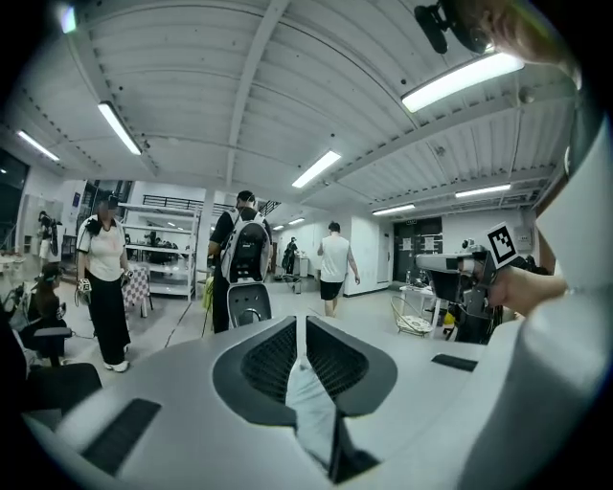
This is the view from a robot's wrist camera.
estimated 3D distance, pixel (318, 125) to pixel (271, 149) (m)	0.9
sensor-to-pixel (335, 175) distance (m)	2.8
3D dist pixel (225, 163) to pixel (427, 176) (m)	4.2
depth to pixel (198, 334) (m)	1.5
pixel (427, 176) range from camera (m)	2.3
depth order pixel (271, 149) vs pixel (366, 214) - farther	pixel (366, 214)
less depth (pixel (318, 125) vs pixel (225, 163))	pixel (318, 125)
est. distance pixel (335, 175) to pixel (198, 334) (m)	3.6
